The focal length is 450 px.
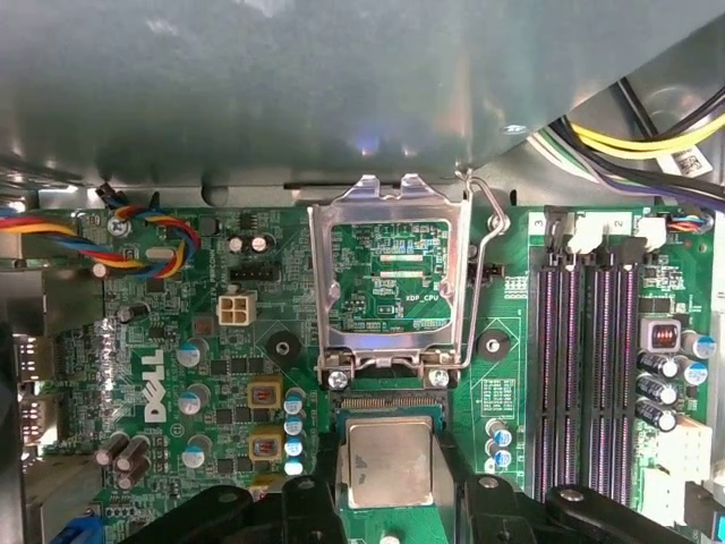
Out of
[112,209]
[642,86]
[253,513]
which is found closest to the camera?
[253,513]

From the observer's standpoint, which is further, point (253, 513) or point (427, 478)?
point (427, 478)

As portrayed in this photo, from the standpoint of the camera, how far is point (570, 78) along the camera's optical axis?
61 millimetres

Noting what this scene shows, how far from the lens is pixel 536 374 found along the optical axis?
15.7cm

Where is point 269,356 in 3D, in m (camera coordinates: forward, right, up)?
(0.158, -0.033, -0.027)

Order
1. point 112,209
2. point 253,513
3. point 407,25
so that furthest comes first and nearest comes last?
point 112,209, point 253,513, point 407,25

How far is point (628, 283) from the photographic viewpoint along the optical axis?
0.507ft

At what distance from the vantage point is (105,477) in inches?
6.27

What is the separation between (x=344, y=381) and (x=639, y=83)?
0.505 ft

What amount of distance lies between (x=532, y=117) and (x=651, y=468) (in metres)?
0.151

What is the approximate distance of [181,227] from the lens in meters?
0.119

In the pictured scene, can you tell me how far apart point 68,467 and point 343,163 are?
0.441 ft

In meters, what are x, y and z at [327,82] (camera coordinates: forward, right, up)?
(0.062, -0.005, 0.027)

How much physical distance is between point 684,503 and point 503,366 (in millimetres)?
79

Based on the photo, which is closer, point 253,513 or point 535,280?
point 253,513

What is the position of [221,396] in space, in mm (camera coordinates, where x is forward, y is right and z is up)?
(159, -50, -42)

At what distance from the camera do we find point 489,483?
0.111m

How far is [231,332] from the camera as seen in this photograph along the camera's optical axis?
15.7 centimetres

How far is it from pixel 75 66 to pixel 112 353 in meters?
0.125

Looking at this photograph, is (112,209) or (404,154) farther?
(112,209)

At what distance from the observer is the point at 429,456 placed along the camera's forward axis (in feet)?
0.489

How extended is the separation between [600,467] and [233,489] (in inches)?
5.04

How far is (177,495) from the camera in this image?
0.161 metres
